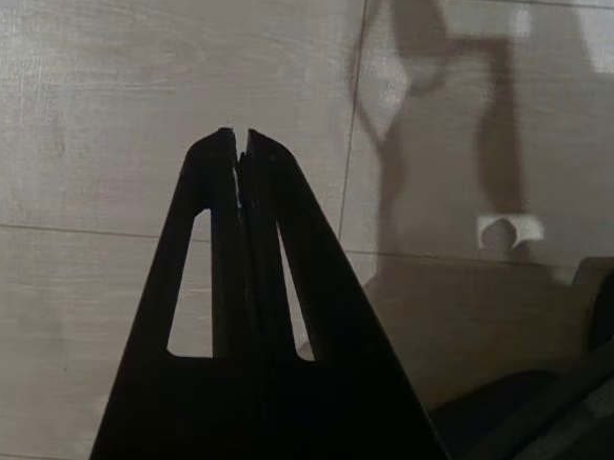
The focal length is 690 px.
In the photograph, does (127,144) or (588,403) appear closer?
(588,403)

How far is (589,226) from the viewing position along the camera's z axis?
576mm

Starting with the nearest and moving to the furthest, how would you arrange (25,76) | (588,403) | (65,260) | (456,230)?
(588,403)
(25,76)
(65,260)
(456,230)

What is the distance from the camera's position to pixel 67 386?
54.5cm

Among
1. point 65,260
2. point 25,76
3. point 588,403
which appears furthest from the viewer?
point 65,260

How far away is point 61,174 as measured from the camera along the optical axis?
504 mm

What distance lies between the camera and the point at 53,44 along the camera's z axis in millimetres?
480

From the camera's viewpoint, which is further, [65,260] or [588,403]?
[65,260]

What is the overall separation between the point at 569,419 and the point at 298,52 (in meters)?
0.29

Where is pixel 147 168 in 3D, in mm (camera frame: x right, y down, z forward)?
(-122, -47, 513)

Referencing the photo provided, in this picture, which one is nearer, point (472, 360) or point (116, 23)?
point (116, 23)

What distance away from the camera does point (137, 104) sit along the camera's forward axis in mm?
500

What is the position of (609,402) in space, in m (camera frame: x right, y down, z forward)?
(0.144, 0.083, 0.373)

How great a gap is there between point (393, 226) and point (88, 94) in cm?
25.5

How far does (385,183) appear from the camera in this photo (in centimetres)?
54.4

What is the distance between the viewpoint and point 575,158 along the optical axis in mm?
561

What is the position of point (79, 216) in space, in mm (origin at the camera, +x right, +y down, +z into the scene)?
(-176, -11, 514)

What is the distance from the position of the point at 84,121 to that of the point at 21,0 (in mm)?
101

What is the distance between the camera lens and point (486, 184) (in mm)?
556

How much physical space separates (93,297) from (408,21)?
320 millimetres

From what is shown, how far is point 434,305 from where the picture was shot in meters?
0.57

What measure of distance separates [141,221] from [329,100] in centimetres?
17.0

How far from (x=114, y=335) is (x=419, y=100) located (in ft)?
0.98
